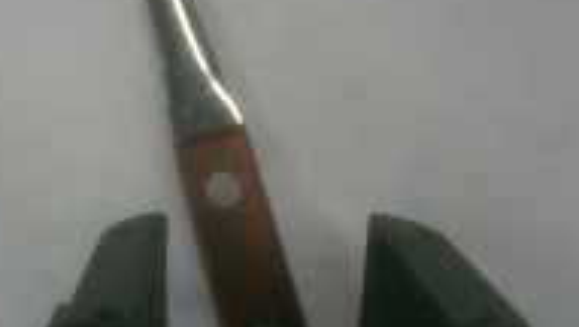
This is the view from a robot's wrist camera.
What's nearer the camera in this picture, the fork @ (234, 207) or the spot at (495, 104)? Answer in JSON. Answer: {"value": "fork @ (234, 207)"}
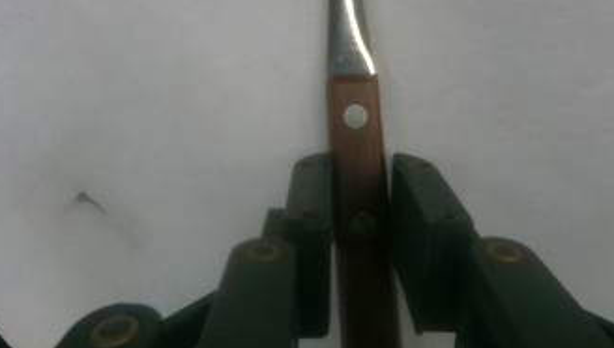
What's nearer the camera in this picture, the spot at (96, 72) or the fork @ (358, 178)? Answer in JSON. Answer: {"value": "fork @ (358, 178)"}
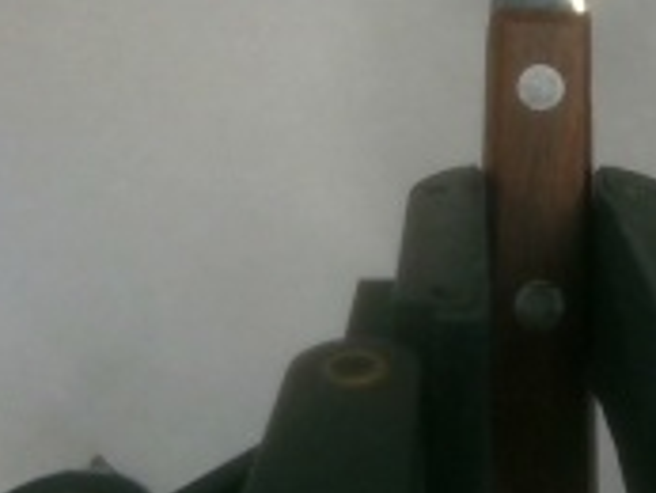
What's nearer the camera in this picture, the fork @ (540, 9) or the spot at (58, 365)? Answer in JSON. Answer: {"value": "fork @ (540, 9)"}
